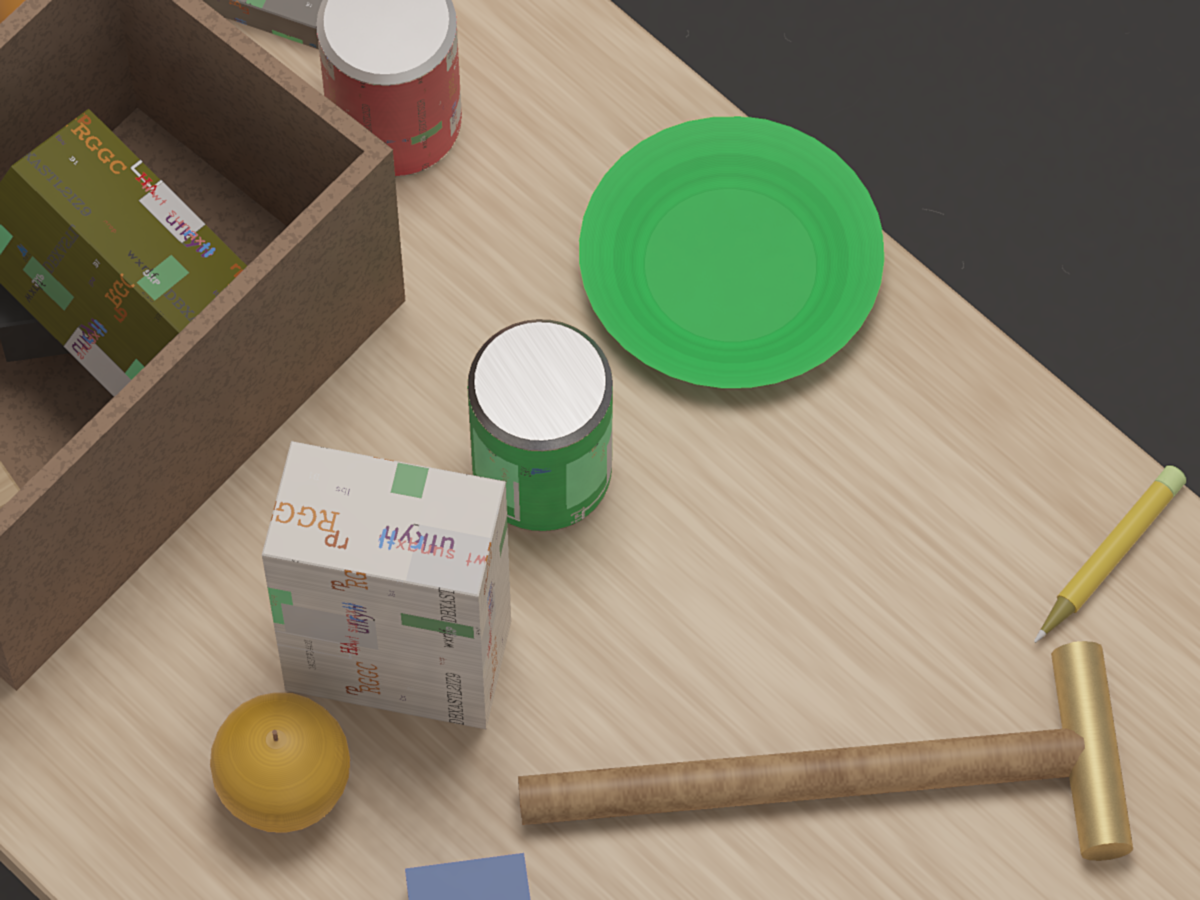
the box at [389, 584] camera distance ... 208 cm.
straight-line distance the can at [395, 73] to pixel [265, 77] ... 9 cm.
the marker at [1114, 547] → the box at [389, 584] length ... 41 cm.
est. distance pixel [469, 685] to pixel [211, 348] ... 21 cm.
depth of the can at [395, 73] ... 227 cm.
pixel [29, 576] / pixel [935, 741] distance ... 47 cm.
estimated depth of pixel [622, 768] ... 220 cm.
